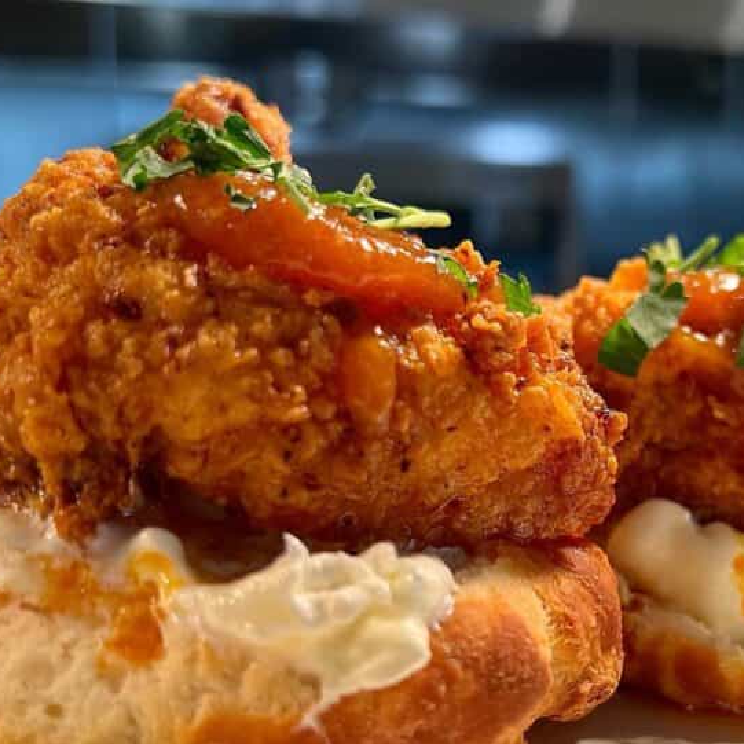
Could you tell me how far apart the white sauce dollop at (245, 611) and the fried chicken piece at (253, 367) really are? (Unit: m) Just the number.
0.027
